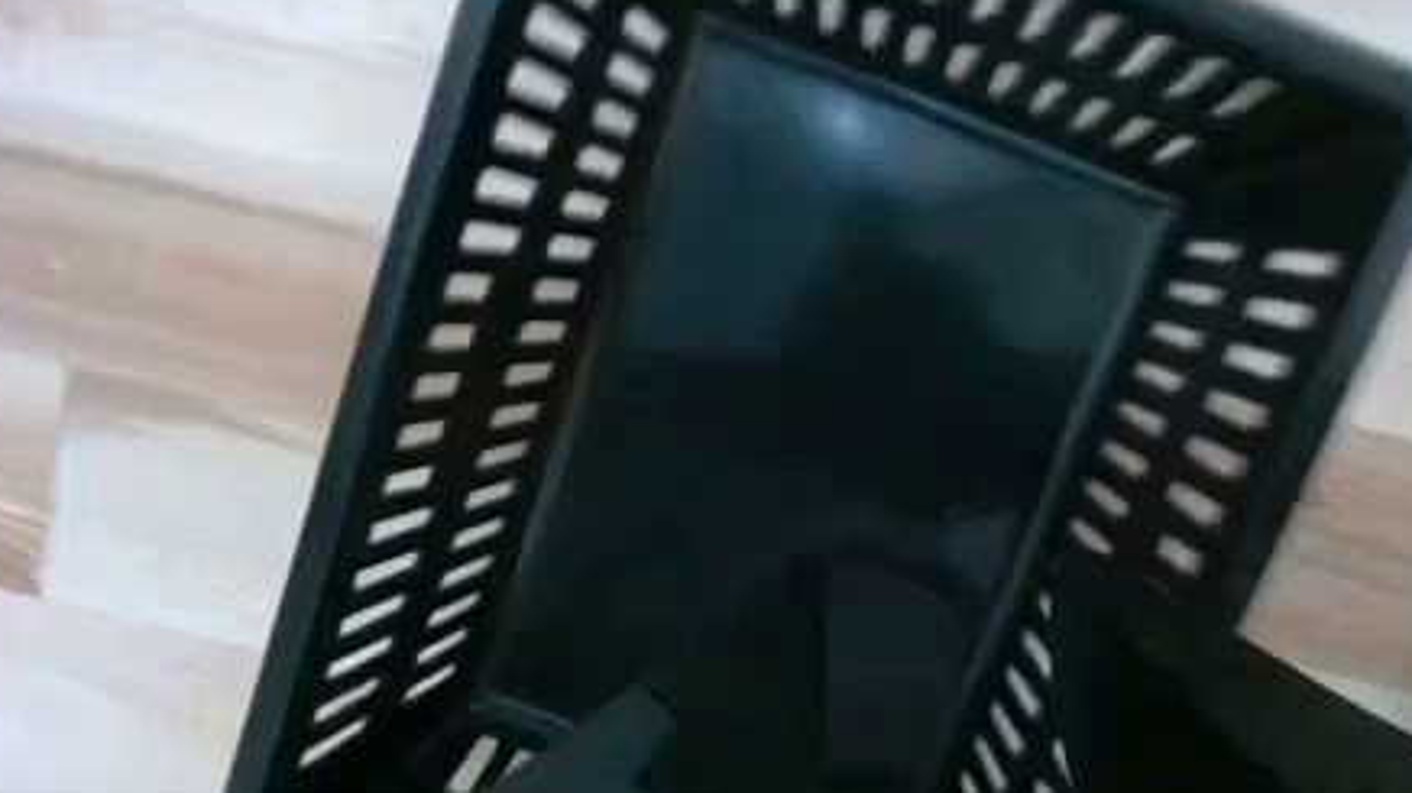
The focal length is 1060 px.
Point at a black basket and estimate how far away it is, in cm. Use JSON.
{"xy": [908, 221], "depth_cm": 17.3}
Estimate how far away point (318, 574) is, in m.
0.128
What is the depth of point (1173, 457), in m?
0.148
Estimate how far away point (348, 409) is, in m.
0.125
